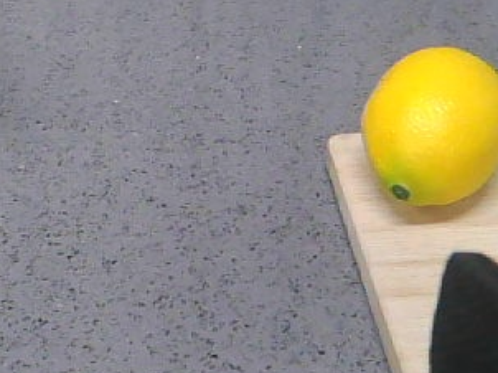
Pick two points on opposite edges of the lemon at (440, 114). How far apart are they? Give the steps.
Actual size ≈ 8.0 cm
Edges: (399, 199), (471, 54)
Size in the image = sqrt((471 - 399)^2 + (199 - 54)^2) = 162 px
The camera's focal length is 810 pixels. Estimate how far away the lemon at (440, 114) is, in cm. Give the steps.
Depth = focal length * actual size / size in the image = 810 * 8.0 / 162 = 40.0 cm
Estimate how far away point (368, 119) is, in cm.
39.1
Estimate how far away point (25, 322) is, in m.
0.37
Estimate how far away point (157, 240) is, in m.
0.41
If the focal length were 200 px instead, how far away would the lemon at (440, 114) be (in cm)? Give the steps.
Depth = focal length * actual size / size in the image = 200 * 8.0 / 162 = 9.9 cm
